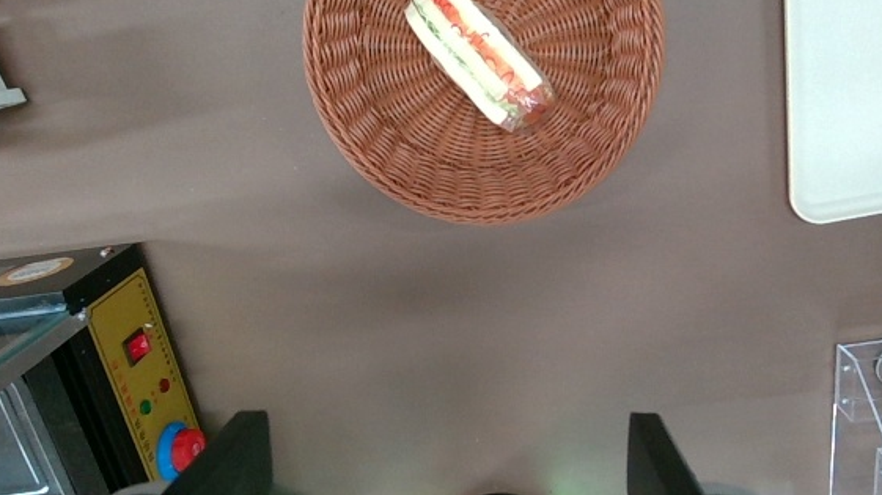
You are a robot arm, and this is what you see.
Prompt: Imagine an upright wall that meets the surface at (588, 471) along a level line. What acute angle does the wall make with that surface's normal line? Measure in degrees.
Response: 0 deg

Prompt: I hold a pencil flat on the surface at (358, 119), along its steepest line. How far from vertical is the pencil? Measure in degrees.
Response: 31 deg

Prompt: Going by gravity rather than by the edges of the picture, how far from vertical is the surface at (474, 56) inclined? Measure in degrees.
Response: 48 deg

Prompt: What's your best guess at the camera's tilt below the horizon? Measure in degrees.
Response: 69 deg

